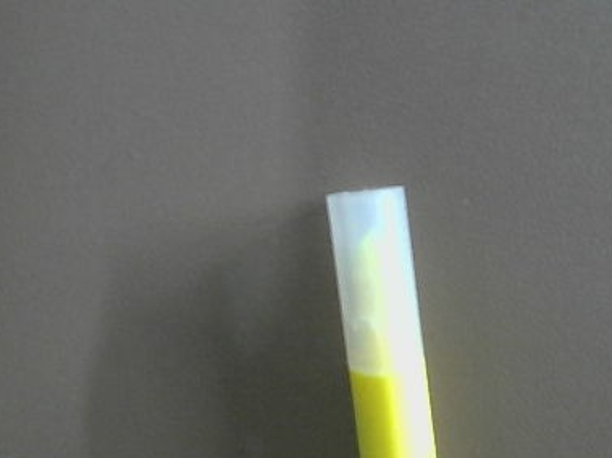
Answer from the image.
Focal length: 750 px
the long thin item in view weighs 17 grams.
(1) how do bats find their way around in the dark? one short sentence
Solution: most bats use echolocation, making calls and listening for the echoes.
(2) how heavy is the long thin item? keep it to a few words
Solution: 17 grams
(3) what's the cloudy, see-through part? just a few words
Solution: a translucent pen cap
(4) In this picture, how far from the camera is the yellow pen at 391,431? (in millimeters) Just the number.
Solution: 146
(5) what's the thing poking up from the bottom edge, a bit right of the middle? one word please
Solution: pen
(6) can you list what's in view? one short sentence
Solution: there's a yellow pen with a translucent cap on a plain grey surface.
